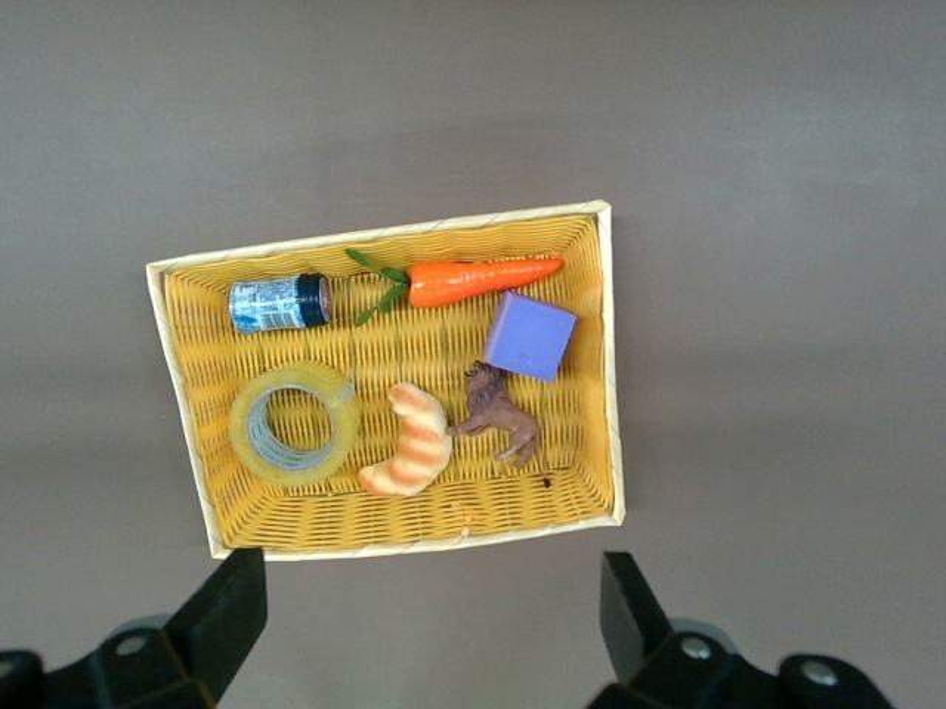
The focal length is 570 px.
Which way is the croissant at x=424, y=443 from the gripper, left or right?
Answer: Confirmed: left.
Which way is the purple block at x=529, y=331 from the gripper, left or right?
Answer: Confirmed: right.
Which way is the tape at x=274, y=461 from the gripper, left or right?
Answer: Confirmed: left.
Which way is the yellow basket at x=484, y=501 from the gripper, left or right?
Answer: Confirmed: right.
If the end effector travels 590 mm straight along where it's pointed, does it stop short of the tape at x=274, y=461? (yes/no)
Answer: No.
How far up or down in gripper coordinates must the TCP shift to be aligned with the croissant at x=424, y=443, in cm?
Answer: In the tool frame, the vertical correction needed to align with the croissant at x=424, y=443 is 6.4 cm down.
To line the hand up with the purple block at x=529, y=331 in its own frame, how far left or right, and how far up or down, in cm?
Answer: Aligning the claw with the purple block at x=529, y=331 in gripper coordinates takes 5.9 cm right and 4.3 cm up.
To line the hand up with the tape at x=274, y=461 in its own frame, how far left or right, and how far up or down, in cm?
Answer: The alignment correction needed for the tape at x=274, y=461 in the end effector's frame is 17.3 cm left and 7.9 cm down.
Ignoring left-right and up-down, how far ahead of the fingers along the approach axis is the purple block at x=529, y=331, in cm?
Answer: 33.2 cm along the approach axis.
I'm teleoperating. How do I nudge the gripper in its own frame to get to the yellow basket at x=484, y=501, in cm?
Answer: Move the gripper 2.2 cm right, 12.5 cm down and 37.8 cm forward.
